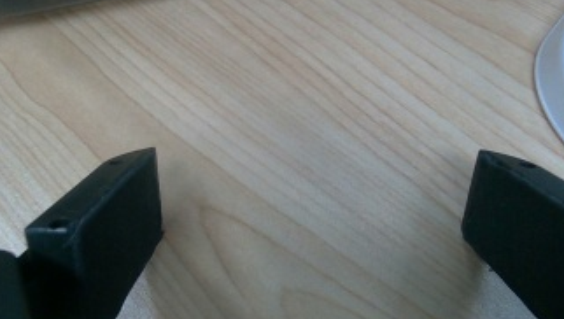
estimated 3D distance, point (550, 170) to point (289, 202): 3.0 inches
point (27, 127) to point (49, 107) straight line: 0.3 inches
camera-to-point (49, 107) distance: 4.6 inches
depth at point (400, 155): 4.4 inches
